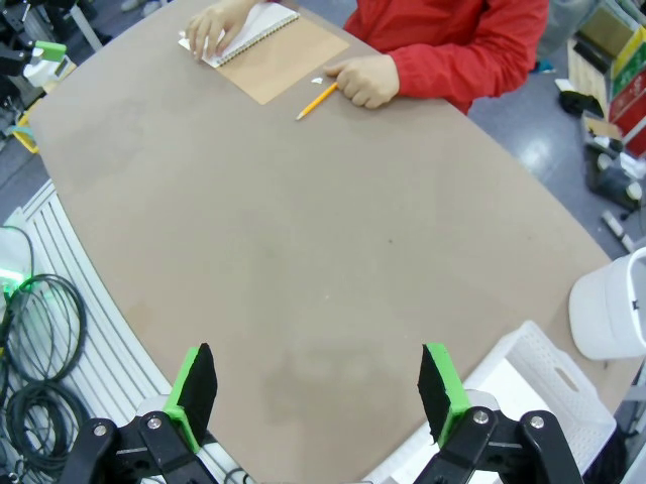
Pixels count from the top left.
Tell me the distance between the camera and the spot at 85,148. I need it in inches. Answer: 21.5 in.
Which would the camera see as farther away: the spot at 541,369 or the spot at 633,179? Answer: The spot at 633,179.
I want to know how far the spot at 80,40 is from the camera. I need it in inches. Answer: 74.3 in.
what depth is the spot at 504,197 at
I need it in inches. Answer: 19.7 in.
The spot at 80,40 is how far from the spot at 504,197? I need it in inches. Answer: 111.4 in.
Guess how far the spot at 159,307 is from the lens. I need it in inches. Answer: 18.2 in.
